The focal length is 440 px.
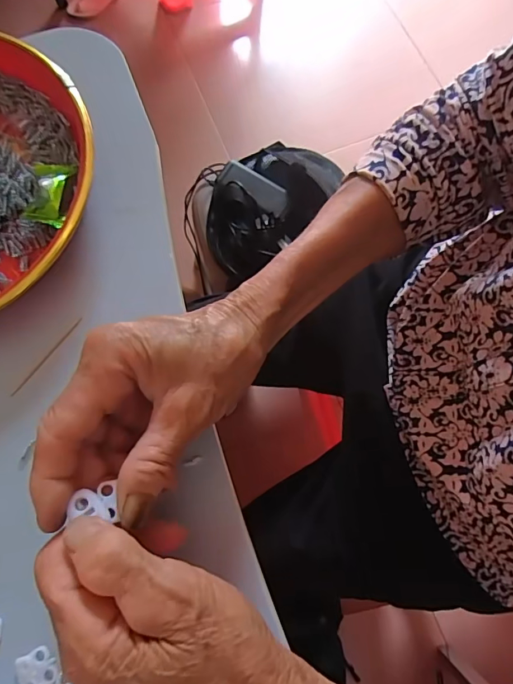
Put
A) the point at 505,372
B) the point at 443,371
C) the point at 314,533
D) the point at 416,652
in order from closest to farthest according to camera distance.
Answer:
1. the point at 505,372
2. the point at 443,371
3. the point at 314,533
4. the point at 416,652

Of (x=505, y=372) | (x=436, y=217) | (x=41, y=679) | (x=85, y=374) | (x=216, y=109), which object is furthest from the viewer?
(x=216, y=109)

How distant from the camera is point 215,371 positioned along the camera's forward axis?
0.669 feet

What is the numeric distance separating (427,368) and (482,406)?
0.216 ft

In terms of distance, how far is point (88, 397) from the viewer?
0.19 m

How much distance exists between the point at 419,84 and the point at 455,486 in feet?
5.85

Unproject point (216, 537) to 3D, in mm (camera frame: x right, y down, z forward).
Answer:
(-21, 105, 235)

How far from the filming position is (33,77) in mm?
307

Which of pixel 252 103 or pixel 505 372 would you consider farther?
pixel 252 103

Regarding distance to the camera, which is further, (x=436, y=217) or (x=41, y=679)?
(x=436, y=217)

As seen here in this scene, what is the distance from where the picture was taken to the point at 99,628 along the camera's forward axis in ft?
0.53

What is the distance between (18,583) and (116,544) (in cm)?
11.2

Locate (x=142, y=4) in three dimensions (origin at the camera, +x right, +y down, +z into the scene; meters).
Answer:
(-0.357, -1.060, 1.405)

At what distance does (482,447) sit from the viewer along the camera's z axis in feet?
0.95

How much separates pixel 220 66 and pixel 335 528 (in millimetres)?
1406

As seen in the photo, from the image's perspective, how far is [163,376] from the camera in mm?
200

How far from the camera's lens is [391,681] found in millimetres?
827

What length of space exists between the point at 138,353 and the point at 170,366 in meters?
0.01

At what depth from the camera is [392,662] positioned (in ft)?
2.79

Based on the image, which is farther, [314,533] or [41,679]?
[314,533]

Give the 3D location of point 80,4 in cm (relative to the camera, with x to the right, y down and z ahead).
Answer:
(-55.1, -105.6, 139.9)

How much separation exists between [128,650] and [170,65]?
1630mm

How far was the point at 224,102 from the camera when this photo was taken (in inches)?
56.04
